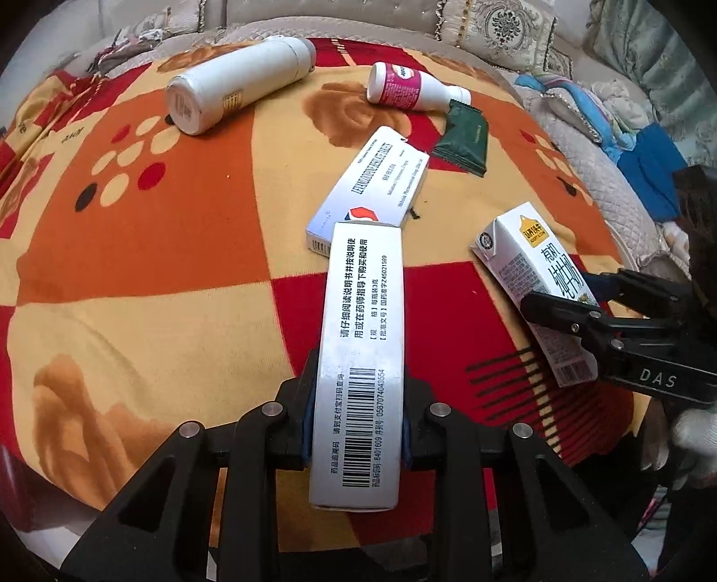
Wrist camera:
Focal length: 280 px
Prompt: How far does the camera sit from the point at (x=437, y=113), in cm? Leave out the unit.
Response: 25.4

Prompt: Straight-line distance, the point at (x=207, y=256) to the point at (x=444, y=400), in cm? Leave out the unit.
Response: 15.5

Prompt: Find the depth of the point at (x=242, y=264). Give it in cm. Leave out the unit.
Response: 14.6

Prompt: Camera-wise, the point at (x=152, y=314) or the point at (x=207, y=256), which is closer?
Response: point at (x=152, y=314)

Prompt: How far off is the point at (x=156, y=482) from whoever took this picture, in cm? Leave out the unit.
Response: 4.5

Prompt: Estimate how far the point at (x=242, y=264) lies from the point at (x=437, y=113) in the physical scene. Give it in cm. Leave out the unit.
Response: 26.6

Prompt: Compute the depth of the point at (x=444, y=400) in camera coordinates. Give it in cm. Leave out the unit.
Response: 13.1

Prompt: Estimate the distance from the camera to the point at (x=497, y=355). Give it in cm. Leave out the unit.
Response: 14.6

